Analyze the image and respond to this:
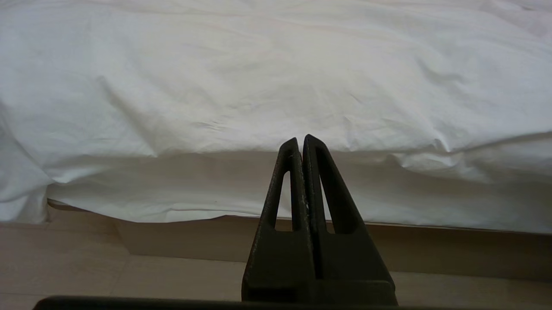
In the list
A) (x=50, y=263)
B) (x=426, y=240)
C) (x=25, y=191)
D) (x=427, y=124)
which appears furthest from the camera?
(x=50, y=263)

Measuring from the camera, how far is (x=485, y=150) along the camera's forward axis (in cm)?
37.9

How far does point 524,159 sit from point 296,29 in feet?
1.239

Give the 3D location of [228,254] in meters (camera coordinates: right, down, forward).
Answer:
(-0.138, 0.273, 0.797)

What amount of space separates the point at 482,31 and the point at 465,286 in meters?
0.702

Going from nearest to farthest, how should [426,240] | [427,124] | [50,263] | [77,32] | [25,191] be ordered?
1. [427,124]
2. [77,32]
3. [25,191]
4. [426,240]
5. [50,263]

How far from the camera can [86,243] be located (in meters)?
0.849

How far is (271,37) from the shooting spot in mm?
447

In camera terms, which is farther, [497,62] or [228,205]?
[228,205]

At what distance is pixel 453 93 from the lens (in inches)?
15.73

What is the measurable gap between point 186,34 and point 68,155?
0.817ft

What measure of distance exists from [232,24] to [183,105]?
0.595 feet

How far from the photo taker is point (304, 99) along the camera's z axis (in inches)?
15.66

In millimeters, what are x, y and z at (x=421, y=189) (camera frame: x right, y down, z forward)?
(262, 57, 510)

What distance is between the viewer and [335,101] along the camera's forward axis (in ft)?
1.295

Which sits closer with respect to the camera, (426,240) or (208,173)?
(208,173)

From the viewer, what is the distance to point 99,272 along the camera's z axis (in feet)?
2.580

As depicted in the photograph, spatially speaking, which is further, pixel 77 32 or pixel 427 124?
pixel 77 32

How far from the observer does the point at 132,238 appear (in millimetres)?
775

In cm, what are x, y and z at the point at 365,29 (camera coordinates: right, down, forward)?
(14.7, -21.6, 46.9)

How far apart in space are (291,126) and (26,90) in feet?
1.220

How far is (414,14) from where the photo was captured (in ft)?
1.546

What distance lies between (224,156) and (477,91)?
0.363m
